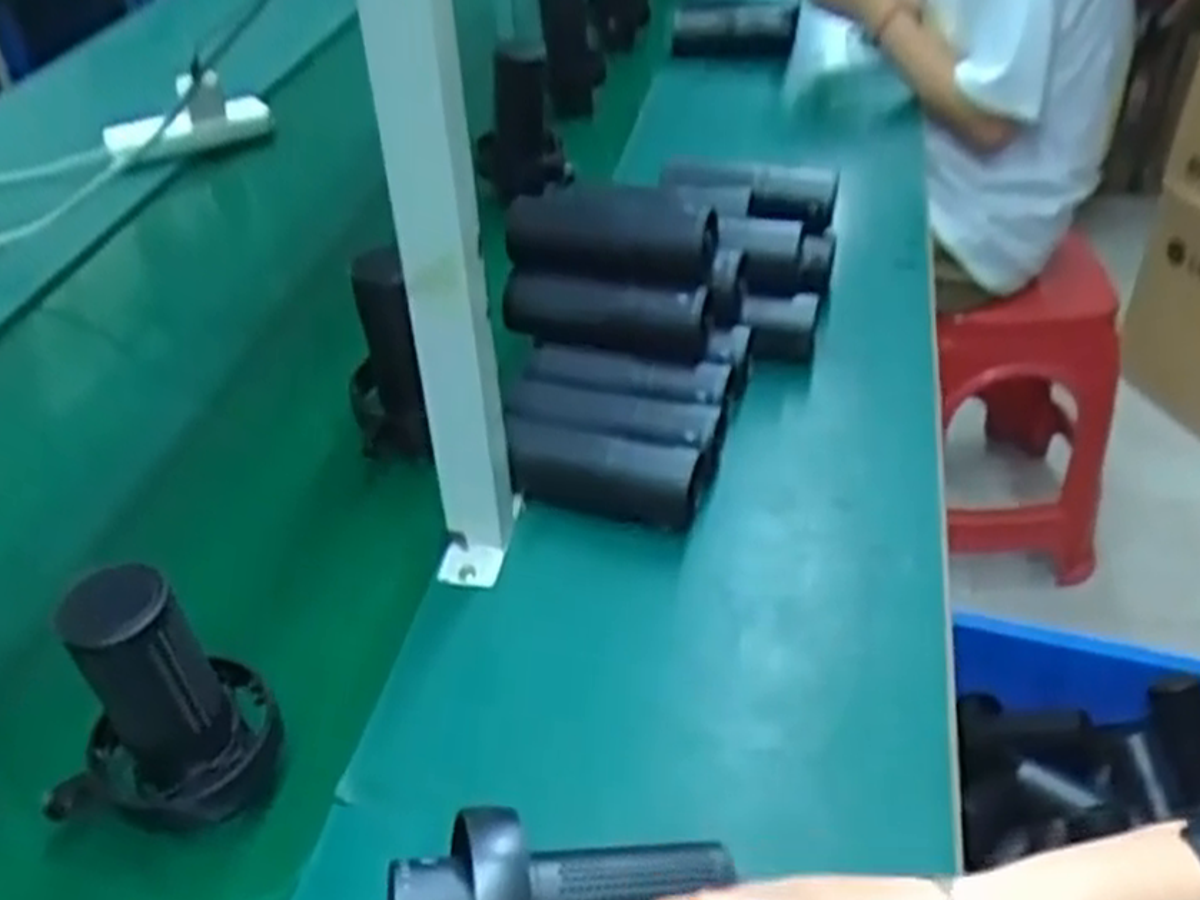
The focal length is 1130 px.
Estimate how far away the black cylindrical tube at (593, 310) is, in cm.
90.0
